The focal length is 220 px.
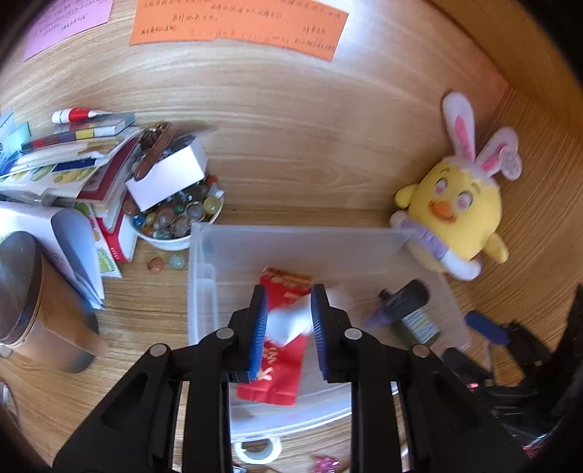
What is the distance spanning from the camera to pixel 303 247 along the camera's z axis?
0.728 feet

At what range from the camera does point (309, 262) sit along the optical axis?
24.6 centimetres

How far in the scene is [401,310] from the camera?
17.5cm

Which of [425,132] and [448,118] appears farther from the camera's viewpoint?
[425,132]

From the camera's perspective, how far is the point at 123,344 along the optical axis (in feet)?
0.501

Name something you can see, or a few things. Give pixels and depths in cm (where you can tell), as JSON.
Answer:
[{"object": "clear bin", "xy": [204, 291]}, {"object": "white box", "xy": [168, 178], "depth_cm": 17.2}, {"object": "red packet", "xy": [284, 371], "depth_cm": 17.7}, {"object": "white tube", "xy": [292, 322]}, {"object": "metal-lidded can", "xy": [33, 302]}]

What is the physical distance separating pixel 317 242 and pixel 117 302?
0.734ft

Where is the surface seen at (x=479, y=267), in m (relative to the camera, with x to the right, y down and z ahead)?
(0.284, 0.049, 0.247)

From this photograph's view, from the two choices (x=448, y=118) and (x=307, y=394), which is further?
(x=448, y=118)

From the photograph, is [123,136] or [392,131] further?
[392,131]

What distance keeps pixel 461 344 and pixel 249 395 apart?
22.0cm

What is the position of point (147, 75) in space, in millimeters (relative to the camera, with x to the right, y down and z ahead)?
(-146, -162, 146)

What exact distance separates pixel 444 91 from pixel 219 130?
12.21 inches

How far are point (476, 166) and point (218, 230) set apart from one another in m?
0.359

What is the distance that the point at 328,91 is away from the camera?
0.211m

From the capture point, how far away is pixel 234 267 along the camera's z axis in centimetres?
22.5

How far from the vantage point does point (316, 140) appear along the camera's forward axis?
0.260 metres

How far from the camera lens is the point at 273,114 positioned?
0.223m
